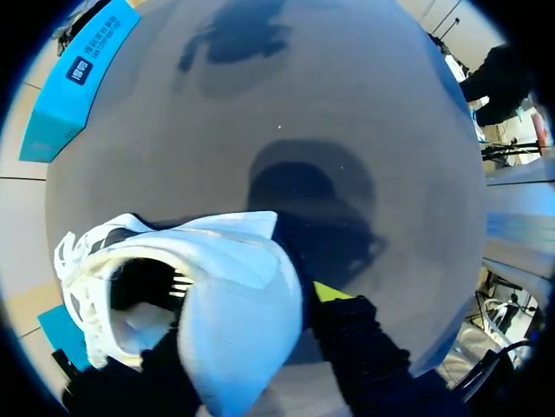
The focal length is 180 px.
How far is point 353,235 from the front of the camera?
0.14m

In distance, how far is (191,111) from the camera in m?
0.15

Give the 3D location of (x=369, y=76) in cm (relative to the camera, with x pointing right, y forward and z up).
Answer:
(10.0, 13.6, 14.4)

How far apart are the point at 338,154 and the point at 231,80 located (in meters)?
0.13

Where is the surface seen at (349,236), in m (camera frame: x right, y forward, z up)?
(0.061, 0.145, -0.020)

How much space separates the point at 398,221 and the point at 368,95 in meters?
0.13

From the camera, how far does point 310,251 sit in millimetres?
147

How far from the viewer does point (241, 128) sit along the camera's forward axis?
0.15m

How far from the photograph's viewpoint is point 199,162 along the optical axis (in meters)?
0.15

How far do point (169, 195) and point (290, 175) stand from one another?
112 millimetres

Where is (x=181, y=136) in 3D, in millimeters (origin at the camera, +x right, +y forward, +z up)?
(-91, 149, 73)

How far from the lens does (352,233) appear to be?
14.4 centimetres

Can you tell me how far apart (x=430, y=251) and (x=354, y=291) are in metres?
0.10

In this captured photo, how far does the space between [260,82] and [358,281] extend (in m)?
0.20

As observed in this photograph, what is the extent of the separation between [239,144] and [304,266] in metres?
0.12

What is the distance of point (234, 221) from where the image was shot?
124 mm

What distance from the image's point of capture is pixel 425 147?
0.14 metres

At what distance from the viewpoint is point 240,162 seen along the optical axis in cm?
14.7
